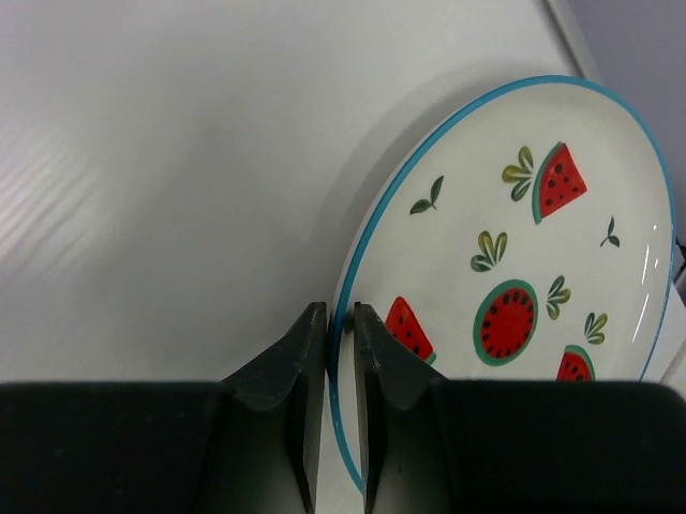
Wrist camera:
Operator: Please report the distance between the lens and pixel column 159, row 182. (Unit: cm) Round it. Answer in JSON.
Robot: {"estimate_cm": 12}
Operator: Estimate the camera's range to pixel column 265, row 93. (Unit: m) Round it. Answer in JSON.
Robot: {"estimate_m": 0.13}
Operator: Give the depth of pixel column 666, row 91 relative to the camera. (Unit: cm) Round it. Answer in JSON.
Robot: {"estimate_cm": 23}
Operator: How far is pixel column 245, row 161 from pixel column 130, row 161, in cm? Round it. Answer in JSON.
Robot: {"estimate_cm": 3}
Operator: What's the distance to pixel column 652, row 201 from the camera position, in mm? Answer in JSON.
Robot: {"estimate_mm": 220}
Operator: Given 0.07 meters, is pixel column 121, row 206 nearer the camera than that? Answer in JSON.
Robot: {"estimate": false}
